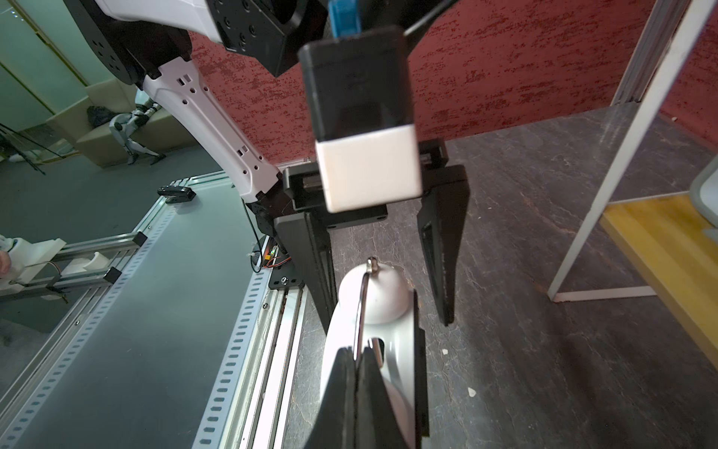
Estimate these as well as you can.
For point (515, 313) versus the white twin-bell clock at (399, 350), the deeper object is point (515, 313).
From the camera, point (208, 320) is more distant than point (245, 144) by 9 cm.
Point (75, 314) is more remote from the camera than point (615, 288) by 23 cm.
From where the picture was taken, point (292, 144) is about 73 cm away.
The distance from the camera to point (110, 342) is 49 cm.
